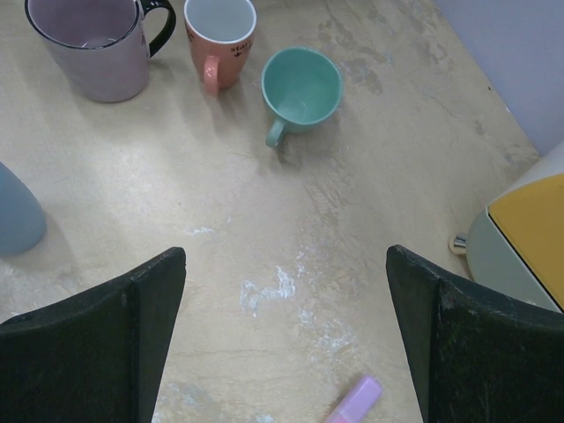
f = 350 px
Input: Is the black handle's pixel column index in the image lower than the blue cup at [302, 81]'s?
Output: Yes
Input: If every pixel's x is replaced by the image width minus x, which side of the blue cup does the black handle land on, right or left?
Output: Right
